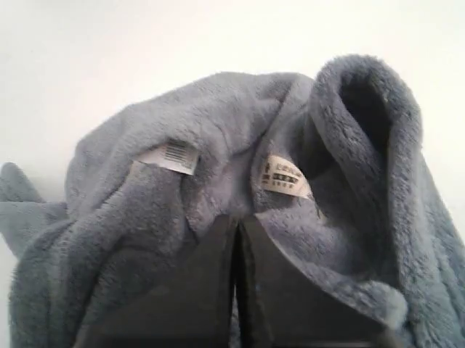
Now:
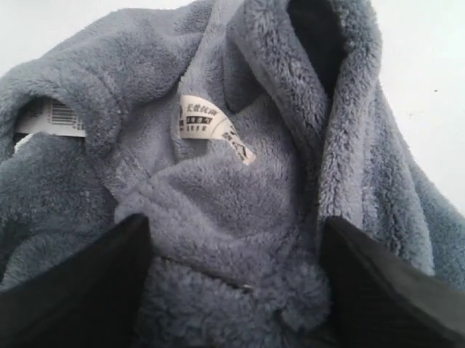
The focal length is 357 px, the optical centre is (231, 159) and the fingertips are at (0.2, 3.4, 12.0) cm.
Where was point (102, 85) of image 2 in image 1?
[224, 140]
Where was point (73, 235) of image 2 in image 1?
[154, 254]
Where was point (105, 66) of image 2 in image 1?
[226, 125]
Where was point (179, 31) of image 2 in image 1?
[260, 95]
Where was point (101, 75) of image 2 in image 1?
[224, 132]
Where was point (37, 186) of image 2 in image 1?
[149, 209]
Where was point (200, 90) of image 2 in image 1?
[285, 153]
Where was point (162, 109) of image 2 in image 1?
[238, 159]
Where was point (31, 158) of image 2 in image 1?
[148, 185]
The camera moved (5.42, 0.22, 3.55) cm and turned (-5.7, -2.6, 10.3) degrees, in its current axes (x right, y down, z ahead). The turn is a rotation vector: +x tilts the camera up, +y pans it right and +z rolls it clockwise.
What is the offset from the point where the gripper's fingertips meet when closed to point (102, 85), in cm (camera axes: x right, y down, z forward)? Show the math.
Same point in image 1: (224, 140)
Lens distortion: small
Corrected for the turn = (224, 140) rotated by (5.7, 2.6, -10.3) degrees = (234, 104)
Disparity in x = 234 - 102 = 132 px
Pixels from centre = 234 - 231 = 3 px
Depth = (focal length * move right - pixels from centre * move ahead) / disparity = (357 * 5.42 - 3 * 3.55) / 132 = (1934.94 - 10.65) / 132 = 1924.29 / 132 = 14.6 cm
Right of the camera = (x - centre x) * depth / focal length = (102 - 231) * 14.6 / 357 = -5.3 cm
Down from the camera = (y - centre y) * depth / focal length = (85 - 159) * 14.6 / 357 = -3.0 cm
Offset = (right, down, depth) - fingertips = (-5.3, -3.0, 14.6) - (0.2, 3.4, 12.0) = (-5.5, -6.4, 2.6) cm
Between the fingers? no
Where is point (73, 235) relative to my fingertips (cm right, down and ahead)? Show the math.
Same point in image 1: (154, 254)
Lens distortion: small
Corrected for the turn = (154, 254) rotated by (5.7, 2.6, -10.3) degrees = (187, 227)
Disparity in x = 187 - 73 = 114 px
Pixels from centre = 187 - 231 = -44 px
Depth = (focal length * move right - pixels from centre * move ahead) / disparity = (357 * 5.42 - (-44) * 3.55) / 114 = (1934.94 - (-156.2)) / 114 = 2091.14 / 114 = 18.3 cm
Right of the camera = (x - centre x) * depth / focal length = (73 - 231) * 18.3 / 357 = -8.1 cm
Down from the camera = (y - centre y) * depth / focal length = (235 - 159) * 18.3 / 357 = 3.9 cm
Offset = (right, down, depth) - fingertips = (-8.1, 3.9, 18.3) - (0.2, 3.4, 12.0) = (-8.3, 0.5, 6.3) cm
Between the fingers? no
